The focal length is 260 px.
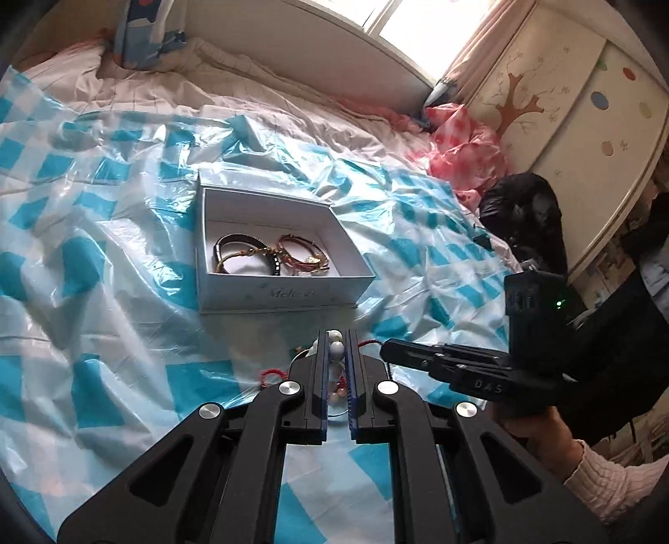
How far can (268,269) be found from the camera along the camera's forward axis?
0.279m

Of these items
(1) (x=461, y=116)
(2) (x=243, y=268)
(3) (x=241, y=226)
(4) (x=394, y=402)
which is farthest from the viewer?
(1) (x=461, y=116)

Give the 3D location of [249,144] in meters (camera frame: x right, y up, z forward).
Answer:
(-0.166, 0.255, 0.452)

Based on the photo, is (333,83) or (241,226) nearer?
(241,226)

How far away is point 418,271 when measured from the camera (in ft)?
1.218

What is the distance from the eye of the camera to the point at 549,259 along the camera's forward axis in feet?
2.681

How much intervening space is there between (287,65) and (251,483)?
1174mm

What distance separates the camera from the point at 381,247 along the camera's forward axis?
15.54 inches

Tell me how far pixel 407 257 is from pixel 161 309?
33.3cm

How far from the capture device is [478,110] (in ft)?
4.322

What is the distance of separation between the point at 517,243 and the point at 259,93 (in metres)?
1.109

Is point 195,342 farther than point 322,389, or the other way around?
point 195,342

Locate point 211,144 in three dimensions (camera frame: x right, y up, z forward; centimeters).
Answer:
(-22.4, 23.7, 39.8)

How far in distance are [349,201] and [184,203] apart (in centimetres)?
29.1

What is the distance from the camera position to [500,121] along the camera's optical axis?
3.985ft

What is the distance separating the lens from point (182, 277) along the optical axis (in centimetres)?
21.6

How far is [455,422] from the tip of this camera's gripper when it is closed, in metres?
0.079

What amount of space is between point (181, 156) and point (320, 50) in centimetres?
88.3

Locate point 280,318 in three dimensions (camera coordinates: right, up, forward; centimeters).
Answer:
(-5.0, -4.4, 24.4)

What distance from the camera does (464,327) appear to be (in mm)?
364

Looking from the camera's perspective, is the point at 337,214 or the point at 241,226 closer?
the point at 241,226

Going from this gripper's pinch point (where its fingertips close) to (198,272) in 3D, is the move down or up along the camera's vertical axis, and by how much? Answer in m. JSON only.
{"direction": "up", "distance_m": 0.035}

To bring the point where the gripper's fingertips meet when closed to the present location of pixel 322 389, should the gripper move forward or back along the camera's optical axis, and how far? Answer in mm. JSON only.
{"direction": "back", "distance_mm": 50}

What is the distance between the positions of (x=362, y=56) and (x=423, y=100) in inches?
20.19

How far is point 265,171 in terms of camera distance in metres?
0.446

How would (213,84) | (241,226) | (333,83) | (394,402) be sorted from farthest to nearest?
(333,83)
(213,84)
(241,226)
(394,402)

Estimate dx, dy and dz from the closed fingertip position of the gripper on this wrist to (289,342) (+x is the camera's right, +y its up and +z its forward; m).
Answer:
(-0.040, -0.031, 0.102)
